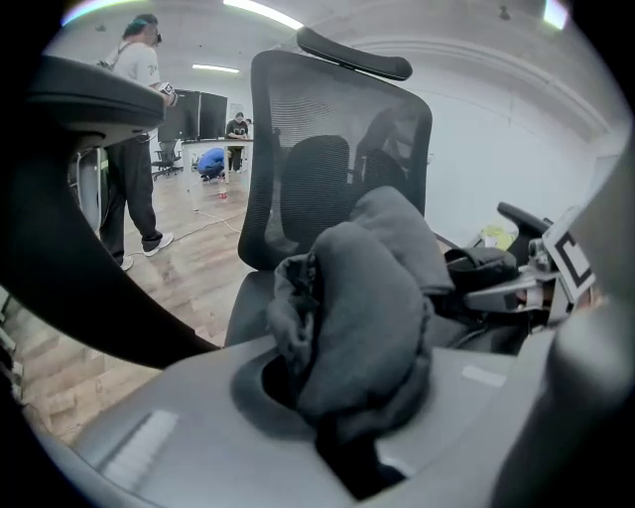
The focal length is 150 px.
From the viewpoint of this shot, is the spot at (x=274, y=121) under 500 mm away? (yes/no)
yes
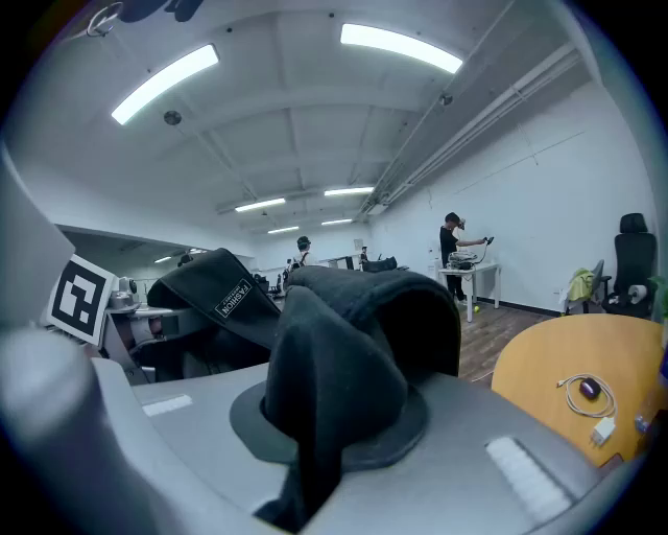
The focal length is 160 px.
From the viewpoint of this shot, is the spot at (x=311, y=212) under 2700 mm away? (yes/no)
no
